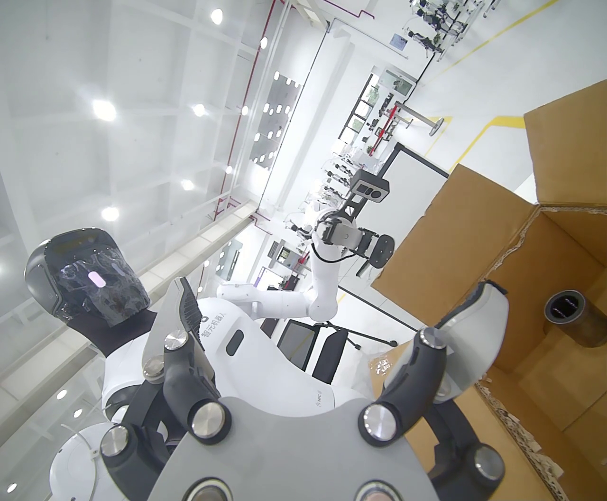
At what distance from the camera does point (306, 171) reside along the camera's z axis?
557.0 centimetres

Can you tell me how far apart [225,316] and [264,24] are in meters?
6.027

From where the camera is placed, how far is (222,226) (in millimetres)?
5547

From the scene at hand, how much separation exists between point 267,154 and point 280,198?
111.8cm

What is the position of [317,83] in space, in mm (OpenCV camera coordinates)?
(379, -3620, 4804)

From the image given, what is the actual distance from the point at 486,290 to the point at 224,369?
442 millimetres

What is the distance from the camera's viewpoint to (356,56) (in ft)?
14.710

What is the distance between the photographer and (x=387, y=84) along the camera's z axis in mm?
4561

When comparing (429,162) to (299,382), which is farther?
(429,162)

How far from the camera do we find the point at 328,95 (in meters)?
4.878

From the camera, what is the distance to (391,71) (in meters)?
4.451

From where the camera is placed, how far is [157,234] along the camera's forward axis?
4591 millimetres

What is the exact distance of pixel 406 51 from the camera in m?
4.256

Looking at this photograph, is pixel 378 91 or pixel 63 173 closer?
pixel 63 173

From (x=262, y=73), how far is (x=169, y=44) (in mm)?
2133

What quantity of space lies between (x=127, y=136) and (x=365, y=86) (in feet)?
14.703

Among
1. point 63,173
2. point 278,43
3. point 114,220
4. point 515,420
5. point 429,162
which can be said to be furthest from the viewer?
point 278,43

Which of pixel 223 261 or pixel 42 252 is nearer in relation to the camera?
pixel 42 252

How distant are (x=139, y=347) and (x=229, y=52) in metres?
5.292

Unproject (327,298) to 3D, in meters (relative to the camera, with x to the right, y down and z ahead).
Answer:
(0.084, 0.137, 0.693)

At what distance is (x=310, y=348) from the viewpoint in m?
1.820

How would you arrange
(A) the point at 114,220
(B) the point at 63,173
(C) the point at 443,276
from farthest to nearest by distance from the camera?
(A) the point at 114,220 > (B) the point at 63,173 > (C) the point at 443,276

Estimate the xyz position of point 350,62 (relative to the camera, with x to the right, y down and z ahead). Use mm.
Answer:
(1044, -3908, 4556)
